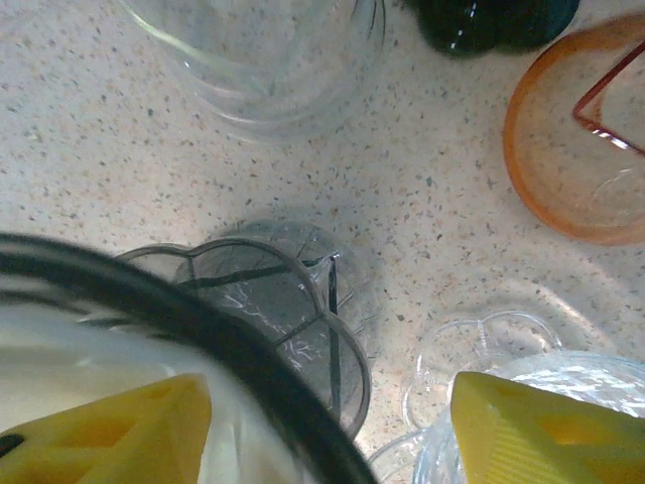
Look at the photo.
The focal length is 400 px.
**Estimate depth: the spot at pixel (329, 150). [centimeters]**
The spot at pixel (329, 150) sits about 21cm away.

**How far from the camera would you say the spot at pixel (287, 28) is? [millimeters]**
I'd say 205mm.

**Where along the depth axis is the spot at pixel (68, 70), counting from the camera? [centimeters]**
Around 22cm.

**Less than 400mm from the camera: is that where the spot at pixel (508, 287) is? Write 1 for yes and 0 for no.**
1

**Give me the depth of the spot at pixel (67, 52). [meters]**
Looks like 0.22m.

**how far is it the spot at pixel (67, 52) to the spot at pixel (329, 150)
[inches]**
Best guess: 6in.

